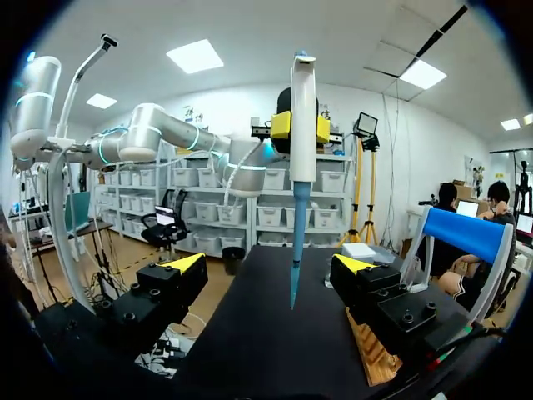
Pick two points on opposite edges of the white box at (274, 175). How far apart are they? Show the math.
Real size ≈ 24.1 cm
Endpoints: (273, 189), (275, 168)
Size in the image = sqrt((275 - 273)^2 + (189 - 168)^2) = 21 px
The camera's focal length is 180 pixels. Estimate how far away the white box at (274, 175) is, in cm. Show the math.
Distance = focal length * real size / size in the image = 180 * 24.1 / 21 = 206.6 cm
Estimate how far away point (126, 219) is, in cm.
236.7
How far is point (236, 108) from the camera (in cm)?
246.1
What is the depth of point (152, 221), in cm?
210.2
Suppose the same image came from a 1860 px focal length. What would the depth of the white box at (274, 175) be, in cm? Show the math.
Distance = focal length * real size / size in the image = 1860 * 24.1 / 21 = 2134.6 cm
